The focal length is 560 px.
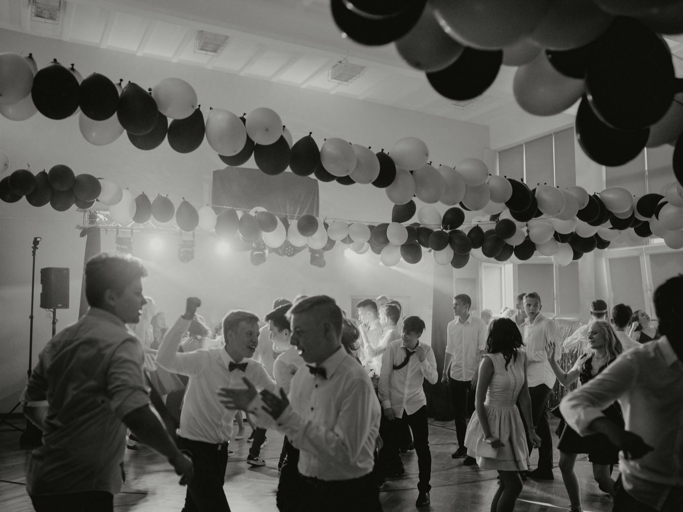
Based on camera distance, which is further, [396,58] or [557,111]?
[396,58]

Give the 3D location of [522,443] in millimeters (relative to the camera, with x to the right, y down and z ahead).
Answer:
(1204, 1251, 3749)

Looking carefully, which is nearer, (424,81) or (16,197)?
(16,197)

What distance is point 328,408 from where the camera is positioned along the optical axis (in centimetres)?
220

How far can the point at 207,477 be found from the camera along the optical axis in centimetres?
305

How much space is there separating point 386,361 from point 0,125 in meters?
7.34

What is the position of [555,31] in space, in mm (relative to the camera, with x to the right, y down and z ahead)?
(713, -748, 1877)

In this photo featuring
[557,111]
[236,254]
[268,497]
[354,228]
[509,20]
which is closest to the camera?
[509,20]

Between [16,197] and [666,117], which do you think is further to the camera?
[16,197]

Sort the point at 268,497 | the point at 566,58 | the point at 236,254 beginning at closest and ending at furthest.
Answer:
the point at 566,58
the point at 268,497
the point at 236,254

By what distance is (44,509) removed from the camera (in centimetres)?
185

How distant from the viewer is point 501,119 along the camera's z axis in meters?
12.7

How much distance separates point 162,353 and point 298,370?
870 millimetres

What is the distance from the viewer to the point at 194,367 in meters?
3.23

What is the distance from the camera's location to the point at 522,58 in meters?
2.39

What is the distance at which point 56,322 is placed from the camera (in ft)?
28.2

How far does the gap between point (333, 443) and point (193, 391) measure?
1.48m

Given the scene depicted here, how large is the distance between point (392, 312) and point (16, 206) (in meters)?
6.27

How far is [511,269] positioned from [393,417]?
800 centimetres

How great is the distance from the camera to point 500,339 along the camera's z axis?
12.6 feet

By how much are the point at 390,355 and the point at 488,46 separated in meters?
3.68

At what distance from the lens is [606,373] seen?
6.56ft

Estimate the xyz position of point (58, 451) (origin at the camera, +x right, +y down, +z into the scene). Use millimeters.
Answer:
(-936, 648, 1841)
